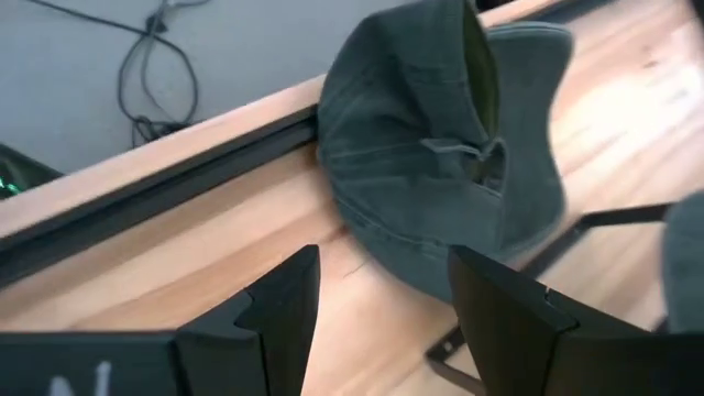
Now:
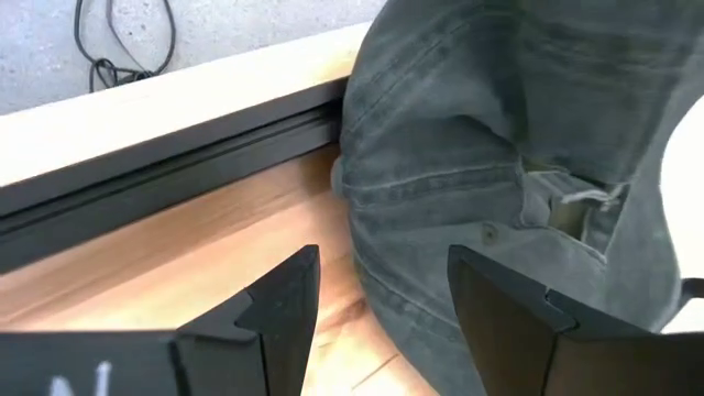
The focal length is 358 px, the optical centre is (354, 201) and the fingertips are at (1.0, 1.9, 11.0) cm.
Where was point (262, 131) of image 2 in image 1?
[267, 139]
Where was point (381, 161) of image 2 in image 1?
[339, 143]
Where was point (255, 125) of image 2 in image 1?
[262, 137]
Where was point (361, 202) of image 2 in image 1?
[332, 166]
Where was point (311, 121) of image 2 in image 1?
[300, 129]
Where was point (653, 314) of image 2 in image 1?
[540, 227]
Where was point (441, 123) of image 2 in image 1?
[368, 121]
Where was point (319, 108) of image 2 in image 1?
[303, 121]
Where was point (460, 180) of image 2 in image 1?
[393, 152]
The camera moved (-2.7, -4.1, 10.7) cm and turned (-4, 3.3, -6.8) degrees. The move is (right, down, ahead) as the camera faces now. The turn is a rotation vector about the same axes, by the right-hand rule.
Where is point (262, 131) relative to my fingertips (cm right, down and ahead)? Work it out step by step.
Same point in image 1: (267, 139)
Lens distortion: small
Without the rotation = (267, 139) rotated by (4, -3.3, 6.8) degrees = (253, 100)
Parallax in y = 100 - 131 = -31 px
Pixels from centre = 100 - 201 = -101 px
Depth = (focal length * move down - pixels from centre * move ahead) / parallax = (358 * (-4.1) - (-101) * 10.7) / (-31) = (-1467.8 - (-1080.7)) / (-31) = -387.1 / (-31) = 12.5 cm
Right of the camera = (x - centre x) * depth / focal length = (262 - 354) * 12.5 / 358 = -3.2 cm
Down from the camera = (y - centre y) * depth / focal length = (131 - 201) * 12.5 / 358 = -2.4 cm
From the fingertips = (right, down, depth) - fingertips = (-3.2, -2.4, 12.5) - (1.0, 1.9, 11.0) = (-4.2, -4.3, 1.5) cm
Between the fingers? no
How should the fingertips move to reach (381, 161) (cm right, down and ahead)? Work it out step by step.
Same point in image 1: (339, 143)
Lens distortion: small
Without the rotation = (339, 143) rotated by (4, -3.3, 6.8) degrees = (327, 114)
Parallax in x = 327 - 381 = -54 px
Pixels from centre = 327 - 354 = -27 px
Depth = (focal length * move right - pixels from centre * move ahead) / parallax = (358 * (-2.7) - (-27) * 10.7) / (-54) = (-966.6 - (-288.9)) / (-54) = -677.7 / (-54) = 12.6 cm
Right of the camera = (x - centre x) * depth / focal length = (381 - 354) * 12.6 / 358 = 1.0 cm
Down from the camera = (y - centre y) * depth / focal length = (161 - 201) * 12.6 / 358 = -1.4 cm
From the fingertips = (right, down, depth) - fingertips = (1.0, -1.4, 12.6) - (1.0, 1.9, 11.0) = (0.0, -3.3, 1.6) cm
Between the fingers? no
